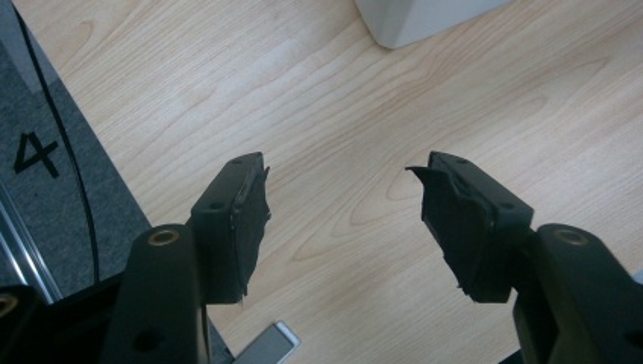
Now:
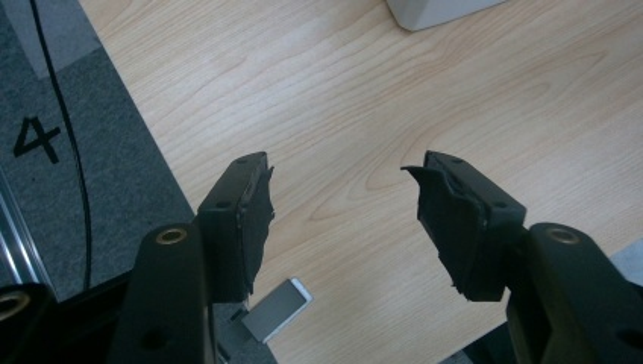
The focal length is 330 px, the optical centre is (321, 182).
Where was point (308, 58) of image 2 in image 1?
[281, 85]
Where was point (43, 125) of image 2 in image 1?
[40, 140]
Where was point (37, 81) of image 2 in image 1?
[30, 95]
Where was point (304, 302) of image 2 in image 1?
[291, 347]
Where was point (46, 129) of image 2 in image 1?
[43, 144]
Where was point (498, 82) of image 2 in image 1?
[489, 99]
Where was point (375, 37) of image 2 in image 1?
[352, 57]
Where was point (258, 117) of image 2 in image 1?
[232, 153]
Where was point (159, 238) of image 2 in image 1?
on the gripper
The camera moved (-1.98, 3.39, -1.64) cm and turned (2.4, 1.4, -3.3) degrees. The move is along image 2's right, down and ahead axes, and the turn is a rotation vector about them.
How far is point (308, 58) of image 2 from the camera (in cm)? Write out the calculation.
In image 1: (281, 85)
Lens distortion: small
With the camera's turn undone = (281, 85) rotated by (-2.4, -1.4, 3.3) degrees = (279, 97)
Disparity in y = 97 − 58 = 39 px
Pixels from centre = 97 − 182 = -85 px
Depth = (focal length × move down − pixels from centre × move ahead) / disparity = (330 × 3.39 − (-85) × (-1.64)) / 39 = (1118.7 − 139.4) / 39 = 979.3 / 39 = 25.1 cm
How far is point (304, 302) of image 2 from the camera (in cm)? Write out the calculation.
In image 1: (291, 347)
Lens distortion: small
With the camera's turn undone = (291, 347) rotated by (-2.4, -1.4, 3.3) degrees = (272, 363)
Disparity in y = 363 − 302 = 61 px
Pixels from centre = 363 − 182 = 181 px
Depth = (focal length × move down − pixels from centre × move ahead) / disparity = (330 × 3.39 − 181 × (-1.64)) / 61 = (1118.7 − (-296.84)) / 61 = 1415.54 / 61 = 23.2 cm
